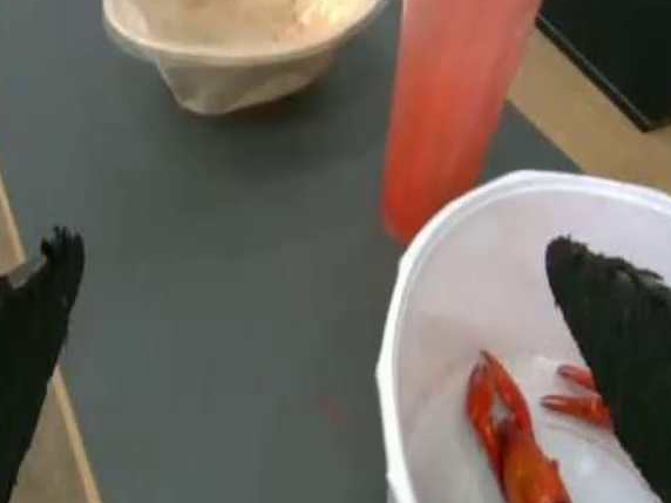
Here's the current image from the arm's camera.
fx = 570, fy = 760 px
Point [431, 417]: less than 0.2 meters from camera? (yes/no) no
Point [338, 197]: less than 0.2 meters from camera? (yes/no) no
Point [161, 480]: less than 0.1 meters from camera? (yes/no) no
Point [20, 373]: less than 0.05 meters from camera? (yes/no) no
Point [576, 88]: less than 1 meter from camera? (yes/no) yes
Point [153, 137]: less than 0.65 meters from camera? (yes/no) yes
